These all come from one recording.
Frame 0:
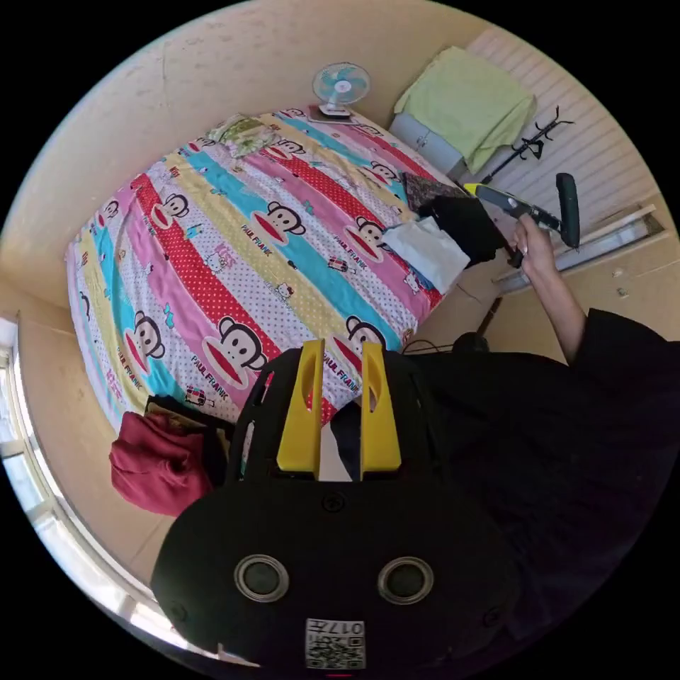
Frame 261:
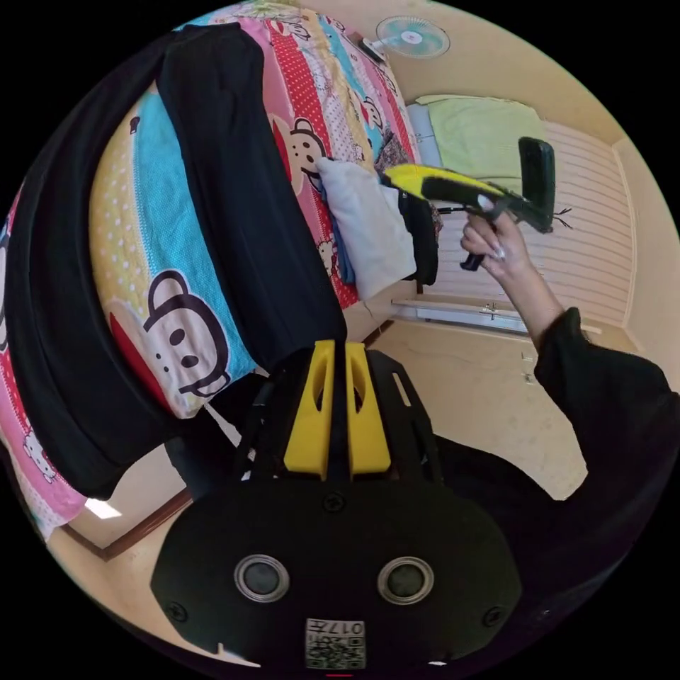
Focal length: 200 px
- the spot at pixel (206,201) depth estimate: 19.0 cm
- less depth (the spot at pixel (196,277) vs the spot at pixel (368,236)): the spot at pixel (196,277)
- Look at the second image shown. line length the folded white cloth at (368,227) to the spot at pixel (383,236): 5.7 cm
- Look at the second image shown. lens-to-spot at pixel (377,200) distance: 36.9 cm
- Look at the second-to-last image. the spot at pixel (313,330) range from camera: 58.9 cm
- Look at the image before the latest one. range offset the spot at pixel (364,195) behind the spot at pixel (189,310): 19.8 cm
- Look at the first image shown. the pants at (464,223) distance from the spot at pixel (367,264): 52.0 cm
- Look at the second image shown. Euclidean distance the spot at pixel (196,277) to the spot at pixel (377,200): 39.0 cm
